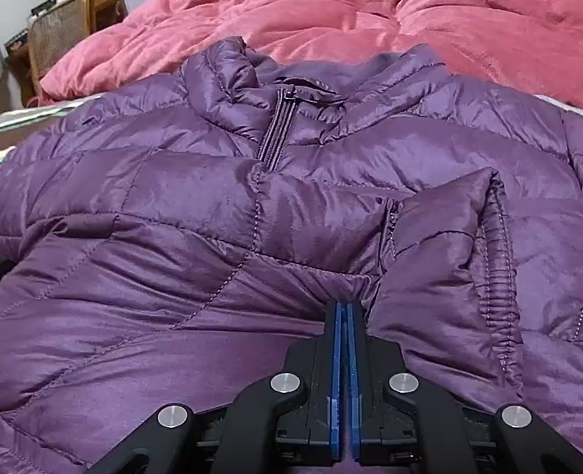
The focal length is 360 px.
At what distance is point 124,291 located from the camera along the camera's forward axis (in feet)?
0.417

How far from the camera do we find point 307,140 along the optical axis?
0.592 ft

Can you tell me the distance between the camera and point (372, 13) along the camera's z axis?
0.468 m

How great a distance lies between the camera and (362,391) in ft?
0.246

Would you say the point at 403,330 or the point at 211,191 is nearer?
the point at 403,330

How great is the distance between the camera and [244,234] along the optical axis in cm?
13.8

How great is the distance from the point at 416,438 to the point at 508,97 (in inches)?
7.30

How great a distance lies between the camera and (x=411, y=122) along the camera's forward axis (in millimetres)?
166

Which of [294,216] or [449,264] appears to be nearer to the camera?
[449,264]

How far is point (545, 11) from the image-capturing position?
1.179 feet

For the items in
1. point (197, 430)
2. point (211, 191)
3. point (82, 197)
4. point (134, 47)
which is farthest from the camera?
point (134, 47)

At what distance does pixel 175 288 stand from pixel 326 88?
154mm

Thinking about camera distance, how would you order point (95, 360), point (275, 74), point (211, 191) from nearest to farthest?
point (95, 360) → point (211, 191) → point (275, 74)

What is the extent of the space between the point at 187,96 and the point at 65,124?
11.6cm

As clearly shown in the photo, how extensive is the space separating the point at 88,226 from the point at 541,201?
8.01 inches

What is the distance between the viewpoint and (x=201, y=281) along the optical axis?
0.418 feet

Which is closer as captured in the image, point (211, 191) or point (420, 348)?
point (420, 348)

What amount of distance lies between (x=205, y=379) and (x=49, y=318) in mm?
75

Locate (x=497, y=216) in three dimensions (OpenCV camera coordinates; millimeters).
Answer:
(73, -7, 113)

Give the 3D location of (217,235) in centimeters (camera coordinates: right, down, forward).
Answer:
(-2.9, 0.0, 13.8)

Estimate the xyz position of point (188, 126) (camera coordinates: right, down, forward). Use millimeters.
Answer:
(-60, -62, 194)

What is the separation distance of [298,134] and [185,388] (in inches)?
5.30

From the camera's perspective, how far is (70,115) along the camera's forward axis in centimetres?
24.3
